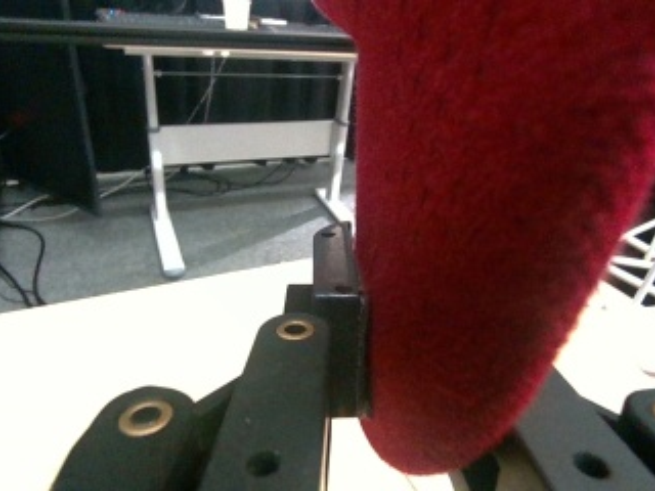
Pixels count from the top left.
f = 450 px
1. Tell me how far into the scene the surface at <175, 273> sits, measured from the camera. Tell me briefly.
About 1.43m from the camera.
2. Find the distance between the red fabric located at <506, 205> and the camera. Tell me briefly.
Maybe 0.05m.
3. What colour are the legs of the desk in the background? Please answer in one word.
White.
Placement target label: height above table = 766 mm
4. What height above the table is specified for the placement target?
The specified height above the table is 766 mm.
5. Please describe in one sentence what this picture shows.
A black robotic gripper holds a fuzzy red object above a white surface, with a desk, cables and dark curtains in the background.
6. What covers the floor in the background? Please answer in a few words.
Grey carpet.
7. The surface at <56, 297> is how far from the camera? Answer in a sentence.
Its depth is about 1.31m.
